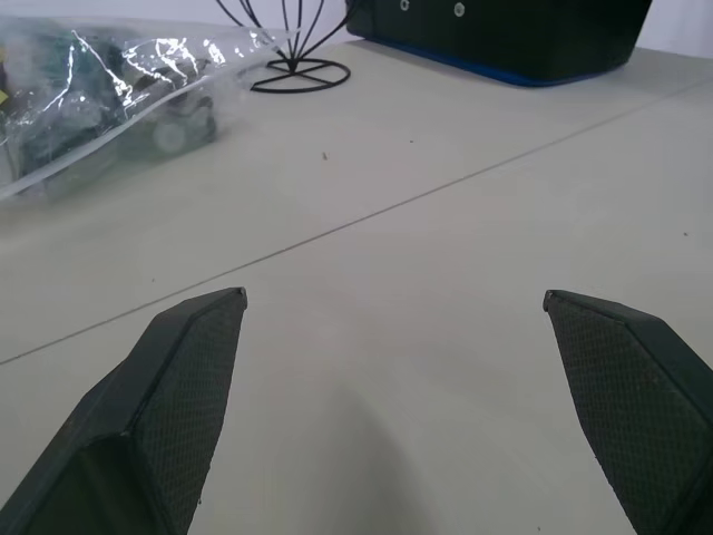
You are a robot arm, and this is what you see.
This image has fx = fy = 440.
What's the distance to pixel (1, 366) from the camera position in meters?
~0.186m
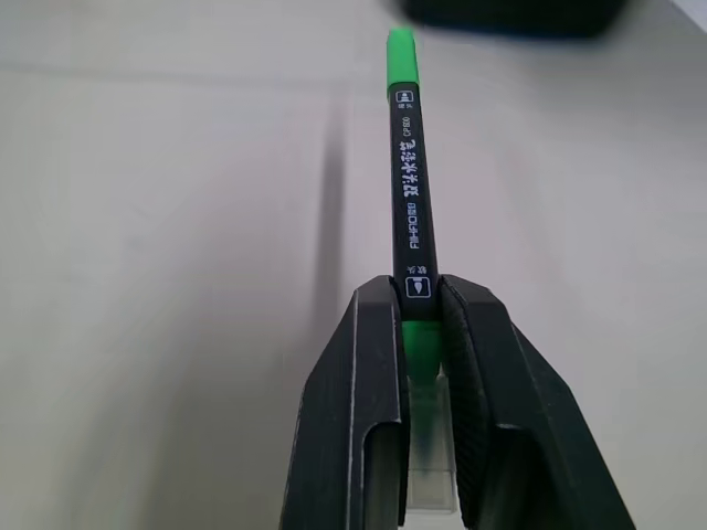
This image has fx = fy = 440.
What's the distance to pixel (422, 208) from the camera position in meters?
~0.100m
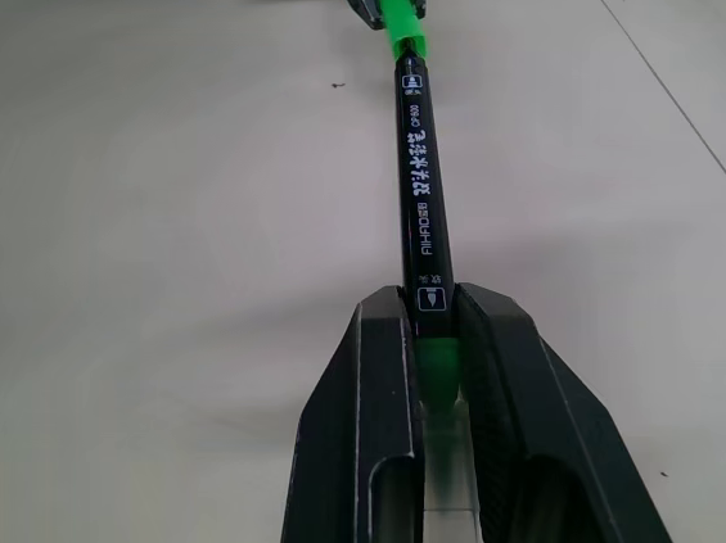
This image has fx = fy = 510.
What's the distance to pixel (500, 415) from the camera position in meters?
~0.064m
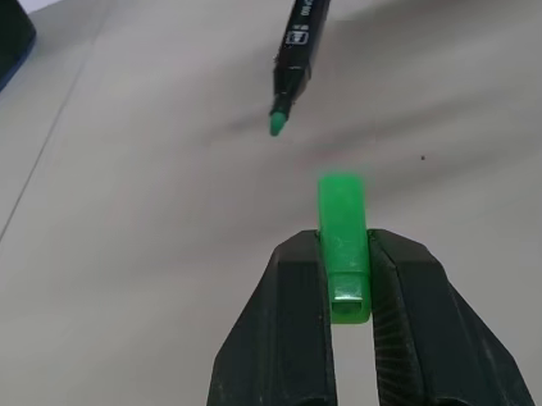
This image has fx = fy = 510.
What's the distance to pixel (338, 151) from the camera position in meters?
~0.226m
